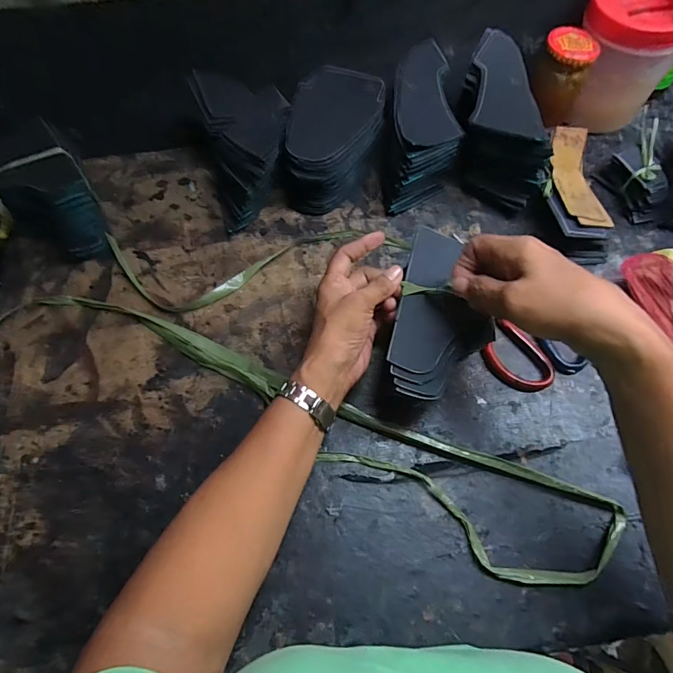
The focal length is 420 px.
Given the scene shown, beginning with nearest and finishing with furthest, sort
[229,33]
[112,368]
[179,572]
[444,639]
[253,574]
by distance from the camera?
[179,572], [253,574], [444,639], [112,368], [229,33]

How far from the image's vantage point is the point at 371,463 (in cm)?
37.8

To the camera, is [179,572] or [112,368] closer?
[179,572]

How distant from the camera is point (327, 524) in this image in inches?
14.23

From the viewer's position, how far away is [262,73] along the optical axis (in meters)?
0.541

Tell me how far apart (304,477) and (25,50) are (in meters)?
0.617

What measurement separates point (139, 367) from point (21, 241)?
0.230 meters

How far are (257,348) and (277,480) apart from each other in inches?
6.58

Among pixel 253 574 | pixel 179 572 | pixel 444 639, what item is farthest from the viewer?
pixel 444 639

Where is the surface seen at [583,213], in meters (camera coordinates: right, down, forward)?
(0.265, -0.132, 0.448)

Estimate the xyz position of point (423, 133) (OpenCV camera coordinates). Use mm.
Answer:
(91, -212, 437)

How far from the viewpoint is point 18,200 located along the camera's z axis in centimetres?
43.7

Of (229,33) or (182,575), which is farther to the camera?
(229,33)

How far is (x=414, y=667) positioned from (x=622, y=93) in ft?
2.056

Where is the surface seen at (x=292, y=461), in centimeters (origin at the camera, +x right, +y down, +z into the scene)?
(-3.3, 9.4, 31.4)

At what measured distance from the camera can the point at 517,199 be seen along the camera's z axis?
48.9 cm

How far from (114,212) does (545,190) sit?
514 mm

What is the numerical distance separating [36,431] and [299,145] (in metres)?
0.399

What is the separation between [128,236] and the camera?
0.506m

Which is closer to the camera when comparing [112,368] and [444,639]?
[444,639]

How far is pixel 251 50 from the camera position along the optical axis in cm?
52.5

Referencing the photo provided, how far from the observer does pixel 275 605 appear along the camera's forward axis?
13.22 inches

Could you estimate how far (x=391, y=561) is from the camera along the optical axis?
0.346 m
